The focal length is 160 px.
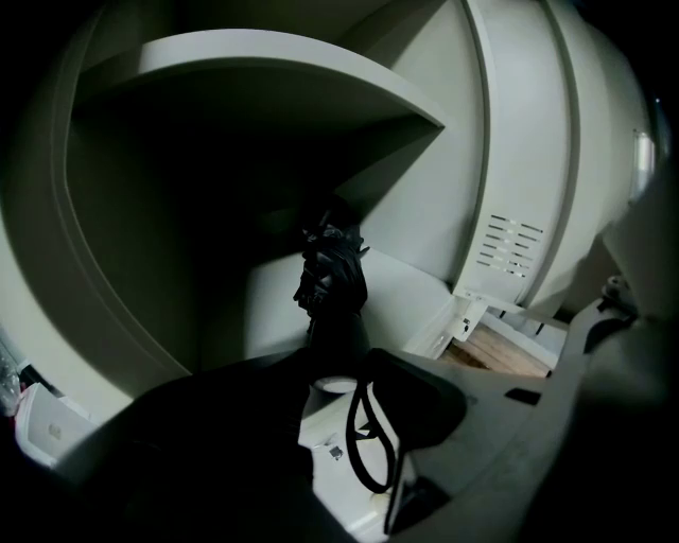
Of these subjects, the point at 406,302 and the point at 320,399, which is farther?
the point at 406,302

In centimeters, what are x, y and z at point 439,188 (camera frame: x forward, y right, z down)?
(16.3, 12.2, -10.1)

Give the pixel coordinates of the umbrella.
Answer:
(331, 278)

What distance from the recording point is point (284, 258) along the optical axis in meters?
0.285

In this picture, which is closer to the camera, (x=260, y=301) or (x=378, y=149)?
(x=260, y=301)

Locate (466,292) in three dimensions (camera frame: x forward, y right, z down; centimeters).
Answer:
(16.5, 15.4, 2.5)

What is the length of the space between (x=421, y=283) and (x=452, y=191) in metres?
0.121

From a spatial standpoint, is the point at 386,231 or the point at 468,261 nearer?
the point at 468,261

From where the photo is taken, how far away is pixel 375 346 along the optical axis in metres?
0.128

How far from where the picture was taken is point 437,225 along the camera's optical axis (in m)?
0.184

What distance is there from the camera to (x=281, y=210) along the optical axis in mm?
393

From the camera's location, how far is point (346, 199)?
0.317 m

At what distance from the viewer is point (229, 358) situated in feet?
0.379

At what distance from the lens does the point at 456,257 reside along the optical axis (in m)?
0.175

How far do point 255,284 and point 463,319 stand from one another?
2.195 ft

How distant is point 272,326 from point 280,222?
1.069 feet

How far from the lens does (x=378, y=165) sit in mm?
224

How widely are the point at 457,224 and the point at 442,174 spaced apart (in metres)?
0.062
